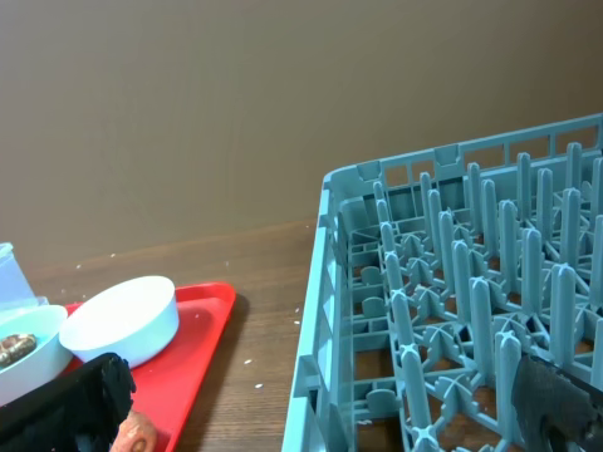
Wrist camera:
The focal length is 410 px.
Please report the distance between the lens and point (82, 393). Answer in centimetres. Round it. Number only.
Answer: 8
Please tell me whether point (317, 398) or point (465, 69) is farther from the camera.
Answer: point (465, 69)
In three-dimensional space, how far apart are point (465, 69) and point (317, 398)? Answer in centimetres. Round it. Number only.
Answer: 46
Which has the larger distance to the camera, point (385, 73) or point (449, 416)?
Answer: point (385, 73)
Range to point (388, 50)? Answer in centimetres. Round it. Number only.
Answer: 51
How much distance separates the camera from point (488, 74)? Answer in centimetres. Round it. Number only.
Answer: 51
